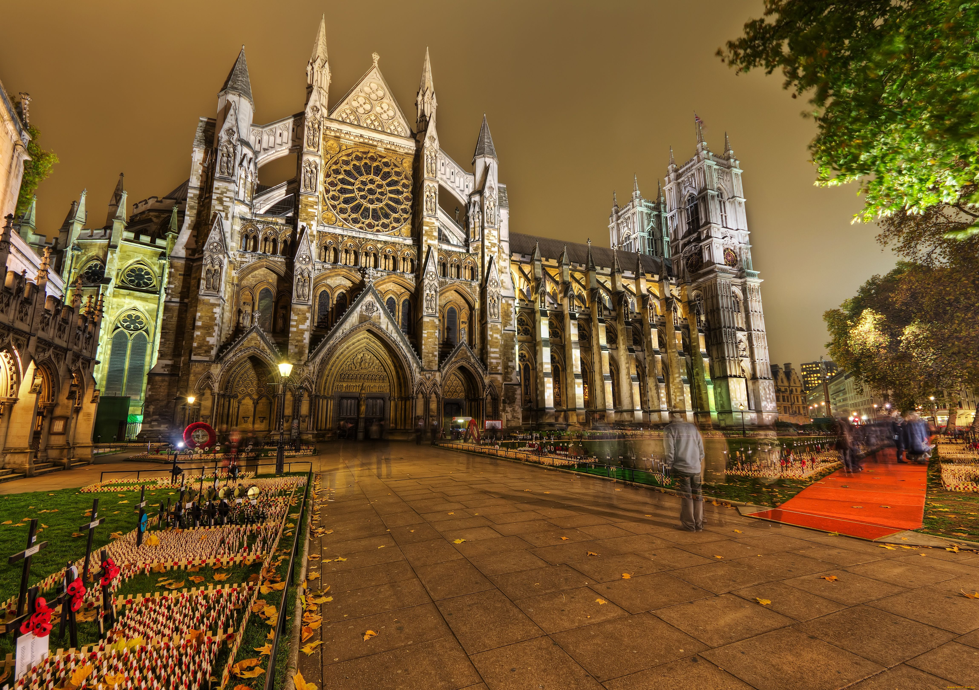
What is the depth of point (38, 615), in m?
2.395
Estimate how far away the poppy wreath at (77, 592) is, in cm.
293.6
